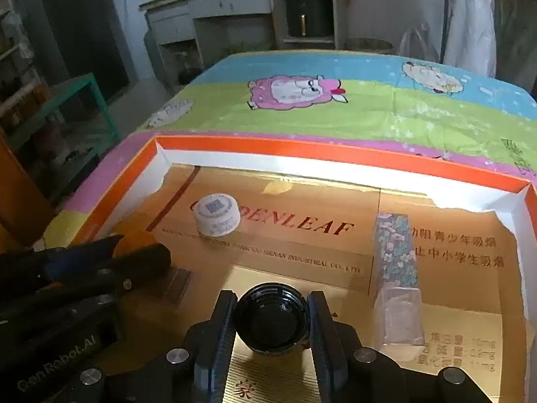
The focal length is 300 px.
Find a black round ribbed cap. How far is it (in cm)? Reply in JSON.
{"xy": [271, 319], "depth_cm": 11.4}
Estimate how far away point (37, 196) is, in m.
0.228
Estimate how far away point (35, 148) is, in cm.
141.2
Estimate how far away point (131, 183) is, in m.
0.214
